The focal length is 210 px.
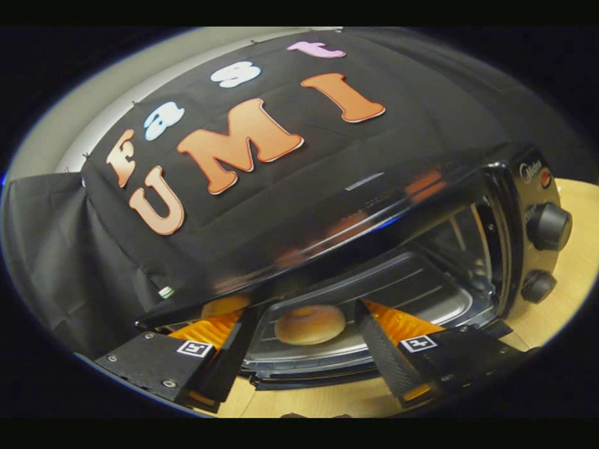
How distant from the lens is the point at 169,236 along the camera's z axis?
2.822ft

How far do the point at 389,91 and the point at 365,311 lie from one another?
832 millimetres

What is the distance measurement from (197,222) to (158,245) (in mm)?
323

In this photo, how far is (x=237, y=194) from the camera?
75.4 centimetres

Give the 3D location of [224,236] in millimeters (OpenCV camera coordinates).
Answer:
(-309, 57, 822)

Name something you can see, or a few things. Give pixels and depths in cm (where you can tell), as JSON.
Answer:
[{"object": "door", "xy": [304, 372], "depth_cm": 17.1}, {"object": "bun", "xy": [310, 325]}, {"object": "toaster oven", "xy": [464, 248]}, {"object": "desk", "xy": [576, 260]}]

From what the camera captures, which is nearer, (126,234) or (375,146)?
(375,146)

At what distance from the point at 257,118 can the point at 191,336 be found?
763mm

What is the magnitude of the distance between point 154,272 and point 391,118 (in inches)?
56.42

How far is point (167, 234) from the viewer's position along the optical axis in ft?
2.817

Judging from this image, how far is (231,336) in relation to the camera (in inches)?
3.65

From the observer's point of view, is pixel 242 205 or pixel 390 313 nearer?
pixel 390 313

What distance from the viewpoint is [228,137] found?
2.240 ft

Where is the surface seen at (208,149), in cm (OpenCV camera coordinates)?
(-35.0, -33.1, 70.5)

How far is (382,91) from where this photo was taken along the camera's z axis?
577 millimetres

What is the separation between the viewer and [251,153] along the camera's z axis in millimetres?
697

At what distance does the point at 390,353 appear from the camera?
72 millimetres
